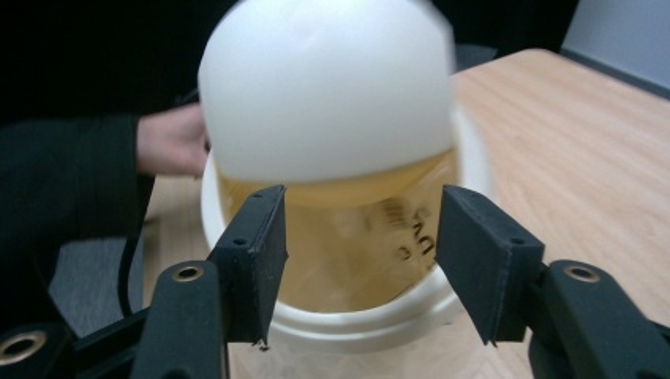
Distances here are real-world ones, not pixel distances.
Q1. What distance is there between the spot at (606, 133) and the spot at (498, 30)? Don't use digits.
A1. one hundred thirty-four centimetres

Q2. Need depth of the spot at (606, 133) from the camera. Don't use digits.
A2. thirty-eight centimetres

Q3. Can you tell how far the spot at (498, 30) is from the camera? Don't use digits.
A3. one hundred forty-eight centimetres

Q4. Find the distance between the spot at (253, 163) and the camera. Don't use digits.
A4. fourteen centimetres

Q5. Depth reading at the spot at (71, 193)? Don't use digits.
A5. twenty-four centimetres

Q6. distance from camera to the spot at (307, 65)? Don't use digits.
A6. twelve centimetres

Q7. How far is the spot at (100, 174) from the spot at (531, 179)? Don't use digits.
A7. thirty-eight centimetres

